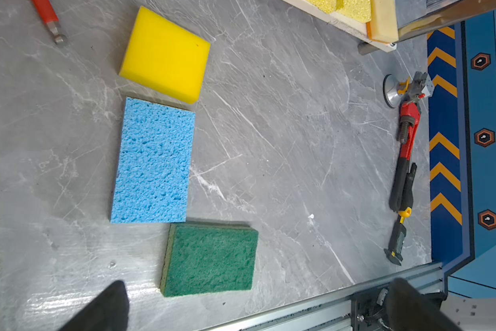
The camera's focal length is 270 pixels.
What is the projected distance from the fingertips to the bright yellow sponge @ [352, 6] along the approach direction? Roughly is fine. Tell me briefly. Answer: 0.41m more.
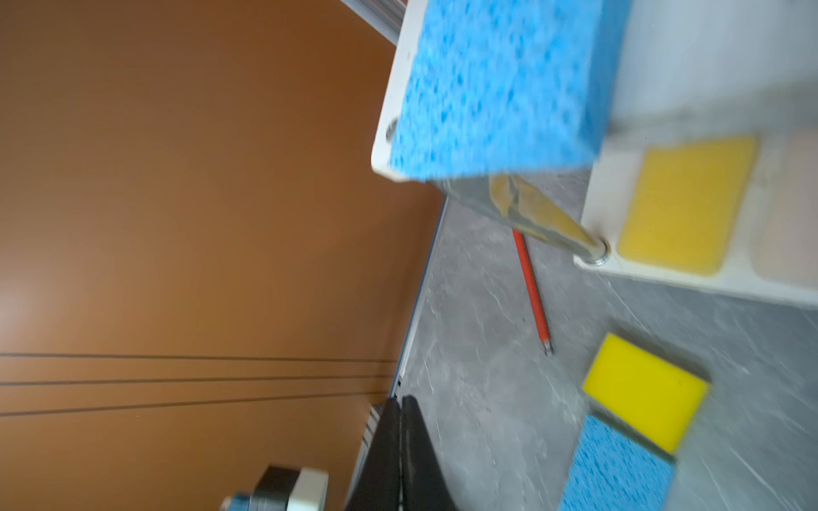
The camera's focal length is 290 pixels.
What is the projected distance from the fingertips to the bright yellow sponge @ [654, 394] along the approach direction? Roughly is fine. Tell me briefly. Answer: 0.13m more.
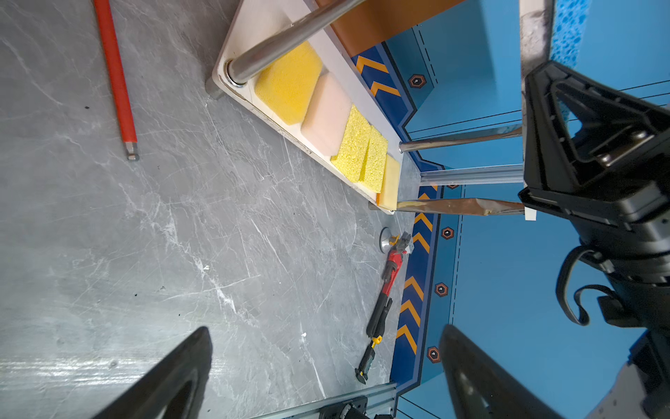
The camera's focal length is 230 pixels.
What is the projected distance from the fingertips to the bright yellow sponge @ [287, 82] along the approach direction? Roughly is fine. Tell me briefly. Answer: 0.29m more.
